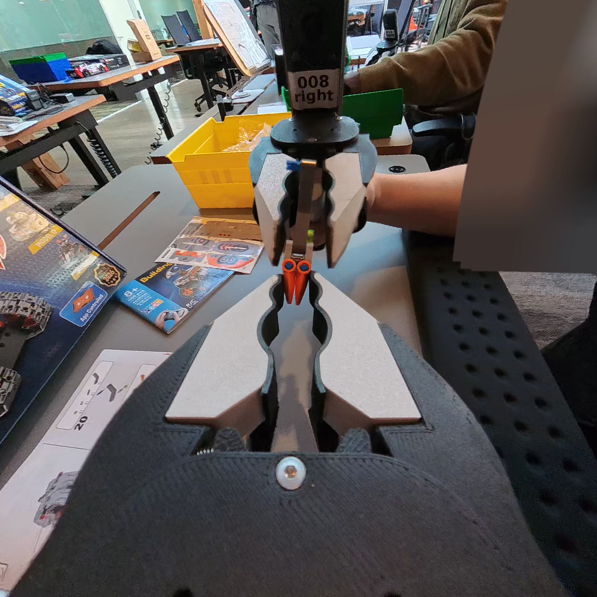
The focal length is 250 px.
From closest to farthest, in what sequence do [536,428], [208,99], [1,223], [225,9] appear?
1. [536,428]
2. [1,223]
3. [225,9]
4. [208,99]

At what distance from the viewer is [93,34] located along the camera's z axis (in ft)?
12.966

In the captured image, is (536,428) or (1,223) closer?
(536,428)

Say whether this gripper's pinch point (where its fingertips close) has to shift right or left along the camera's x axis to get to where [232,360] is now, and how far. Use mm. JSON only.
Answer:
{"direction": "left", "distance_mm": 21}

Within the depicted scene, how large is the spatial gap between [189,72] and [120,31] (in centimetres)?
220.0

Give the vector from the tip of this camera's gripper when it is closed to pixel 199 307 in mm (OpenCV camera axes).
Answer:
(-129, 26, 176)

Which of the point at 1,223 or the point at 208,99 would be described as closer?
the point at 1,223

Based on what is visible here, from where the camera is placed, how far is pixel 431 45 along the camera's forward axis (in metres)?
0.649

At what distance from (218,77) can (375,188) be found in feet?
17.408

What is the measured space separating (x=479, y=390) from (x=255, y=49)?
143.9cm

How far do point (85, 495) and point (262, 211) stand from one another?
14.6 cm

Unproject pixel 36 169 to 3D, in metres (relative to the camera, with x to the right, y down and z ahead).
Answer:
(-2.418, -1.188, 2.310)

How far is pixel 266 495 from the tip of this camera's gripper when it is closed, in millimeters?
118

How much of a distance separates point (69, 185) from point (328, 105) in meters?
3.450

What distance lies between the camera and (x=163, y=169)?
25.91 inches

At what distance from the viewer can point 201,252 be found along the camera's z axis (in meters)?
0.402

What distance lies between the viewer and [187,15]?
3.868 meters

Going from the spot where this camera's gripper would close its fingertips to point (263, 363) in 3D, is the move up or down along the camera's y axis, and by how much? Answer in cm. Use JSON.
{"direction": "down", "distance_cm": 3.5}

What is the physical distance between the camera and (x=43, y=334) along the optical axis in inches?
10.14

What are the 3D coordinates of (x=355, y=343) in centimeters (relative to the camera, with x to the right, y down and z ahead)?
(2.0, 1.5, 8.7)

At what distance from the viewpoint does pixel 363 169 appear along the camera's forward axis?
0.173 meters

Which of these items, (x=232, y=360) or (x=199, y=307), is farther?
(x=199, y=307)

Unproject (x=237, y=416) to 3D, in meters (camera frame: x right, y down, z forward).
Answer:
(-0.016, 0.031, 0.066)

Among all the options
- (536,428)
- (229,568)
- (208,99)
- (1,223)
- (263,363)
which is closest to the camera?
(229,568)

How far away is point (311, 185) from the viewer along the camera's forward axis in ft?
0.419

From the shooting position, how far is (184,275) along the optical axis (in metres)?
0.369

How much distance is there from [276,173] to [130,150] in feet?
12.671
